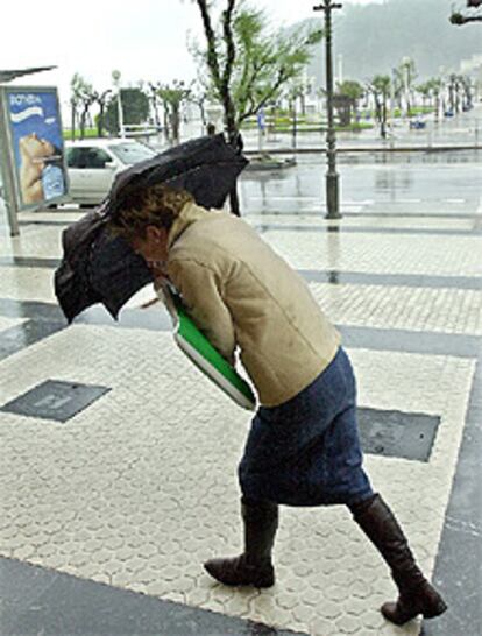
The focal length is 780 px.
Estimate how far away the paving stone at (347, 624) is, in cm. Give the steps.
Endpoints: (335, 627), (360, 627)
Real span ≈ 9.4 cm
Apparent span = 360 - 335 = 25 px
Depth = focal length × real span / apparent span = 780 × 9.4 / 25 = 293.3 cm
